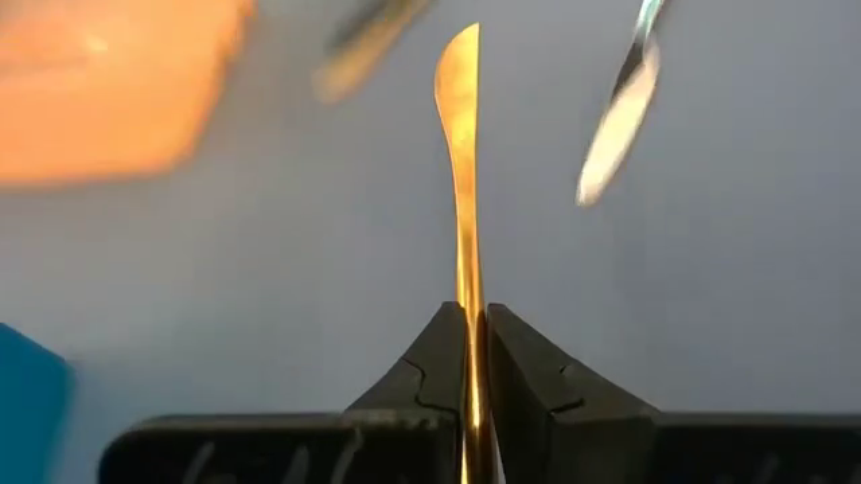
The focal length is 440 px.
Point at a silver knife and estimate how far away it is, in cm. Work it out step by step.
Location: (623, 116)
Opposite edges: (611, 99), (644, 111)
Size in the image = sqrt((644 - 611)**2 + (111 - 99)**2) = 35 px
True size ~ 1.5 cm
Distance = focal length * true size / size in the image = 440 * 1.5 / 35 = 18.9 cm
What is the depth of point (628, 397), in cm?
6.3
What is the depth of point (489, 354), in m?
0.088
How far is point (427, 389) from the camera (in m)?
0.064
